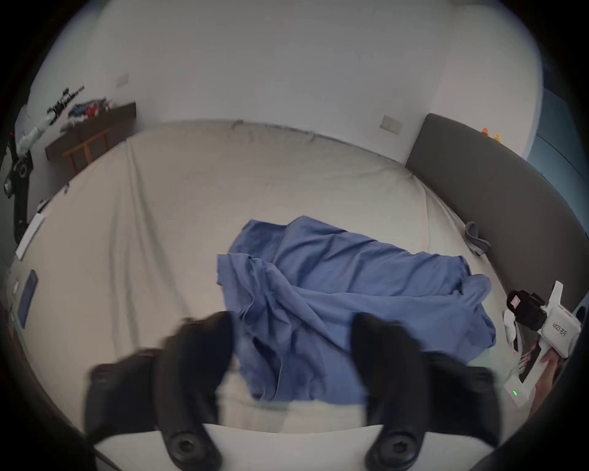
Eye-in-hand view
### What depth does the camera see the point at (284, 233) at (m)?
0.312

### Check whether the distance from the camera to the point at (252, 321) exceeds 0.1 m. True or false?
true

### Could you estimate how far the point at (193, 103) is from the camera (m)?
0.848

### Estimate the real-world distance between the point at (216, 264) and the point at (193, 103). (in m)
1.283

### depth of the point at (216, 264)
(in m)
0.256

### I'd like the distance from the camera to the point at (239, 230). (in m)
0.317

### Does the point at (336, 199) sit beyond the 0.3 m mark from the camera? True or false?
true

